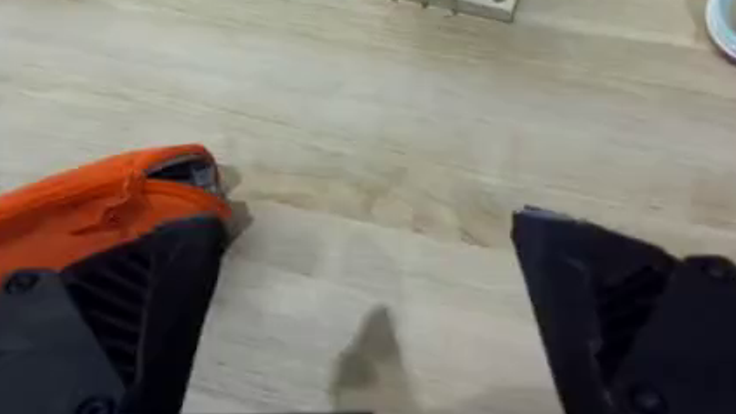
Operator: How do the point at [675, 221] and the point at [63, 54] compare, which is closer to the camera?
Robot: The point at [675, 221]
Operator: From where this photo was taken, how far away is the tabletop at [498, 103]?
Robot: 0.467 metres
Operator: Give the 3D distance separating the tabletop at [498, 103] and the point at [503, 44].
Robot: 0.051 metres
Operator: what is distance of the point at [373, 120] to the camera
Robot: 0.470 metres
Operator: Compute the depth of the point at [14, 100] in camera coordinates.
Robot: 0.500 metres
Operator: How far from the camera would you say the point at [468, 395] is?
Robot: 0.407 metres
